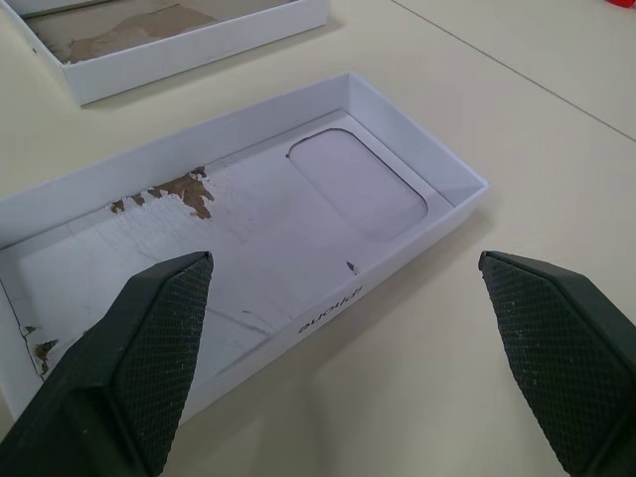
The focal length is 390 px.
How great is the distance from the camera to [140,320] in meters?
0.06

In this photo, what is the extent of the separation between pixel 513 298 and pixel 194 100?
0.667ft

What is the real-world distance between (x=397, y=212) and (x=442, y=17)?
22.9 centimetres

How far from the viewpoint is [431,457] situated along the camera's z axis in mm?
128

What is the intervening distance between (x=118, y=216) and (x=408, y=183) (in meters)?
0.14

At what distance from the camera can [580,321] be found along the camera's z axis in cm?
6.5

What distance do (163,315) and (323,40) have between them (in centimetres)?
27.1

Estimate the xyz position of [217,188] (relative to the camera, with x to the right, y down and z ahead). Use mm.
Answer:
(-46, -24, 189)

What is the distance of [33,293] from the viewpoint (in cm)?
14.7

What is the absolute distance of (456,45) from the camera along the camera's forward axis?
1.004 feet

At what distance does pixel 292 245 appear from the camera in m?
0.18

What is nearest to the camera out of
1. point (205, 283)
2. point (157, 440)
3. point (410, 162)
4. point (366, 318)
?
point (157, 440)

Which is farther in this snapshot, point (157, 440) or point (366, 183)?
point (366, 183)

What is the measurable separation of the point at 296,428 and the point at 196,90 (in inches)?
7.64

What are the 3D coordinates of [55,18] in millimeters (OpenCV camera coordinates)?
(-168, -143, 254)

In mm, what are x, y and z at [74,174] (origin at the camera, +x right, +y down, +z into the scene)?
(-95, -25, 154)

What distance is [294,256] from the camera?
0.17 m

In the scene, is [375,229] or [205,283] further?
[375,229]

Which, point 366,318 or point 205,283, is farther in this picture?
point 366,318

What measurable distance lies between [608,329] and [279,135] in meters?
0.18

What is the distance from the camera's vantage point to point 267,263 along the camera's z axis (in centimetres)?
16.9

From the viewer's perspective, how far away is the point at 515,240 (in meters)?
0.20

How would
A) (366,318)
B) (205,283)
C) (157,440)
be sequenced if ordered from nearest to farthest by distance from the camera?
(157,440) < (205,283) < (366,318)
